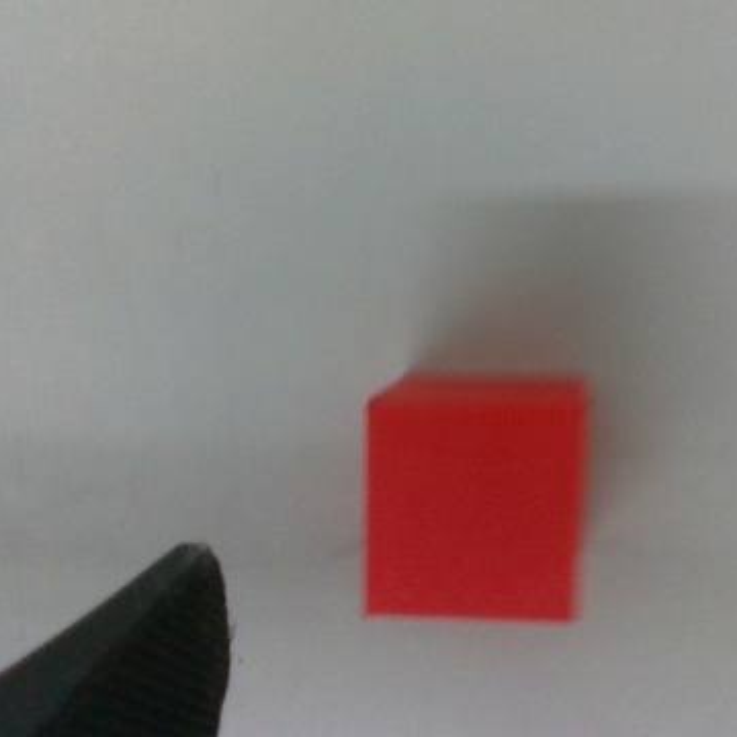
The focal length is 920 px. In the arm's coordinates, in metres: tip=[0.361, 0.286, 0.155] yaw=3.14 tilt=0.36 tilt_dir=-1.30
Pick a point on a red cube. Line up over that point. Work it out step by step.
Red cube: pixel (478, 439)
Where the gripper would land: (515, 533)
Gap right in the picture: about -0.007 m
Gap up in the picture: about 0.019 m
Picture right, in the arm's axes = (cos(yaw), sin(yaw)) = (cos(3.14), sin(3.14)) = (-1.000, 0.002)
Picture up, in the arm's axes = (-sin(yaw), cos(yaw)) = (-0.002, -1.000)
Move = gap right * picture right + gap up * picture up = -0.007 * (-1.000, 0.002) + 0.019 * (-0.002, -1.000) = (0.007, -0.019) m
Target = tip + move = (0.361, 0.286) + (0.007, -0.019) = (0.368, 0.267) m
Distance to move = sqrt(0.007^2 + (-0.019)^2) = 0.02025 m
Lined up to begin with (within 0.02 m)? 0.02025 >= 0.02, so no
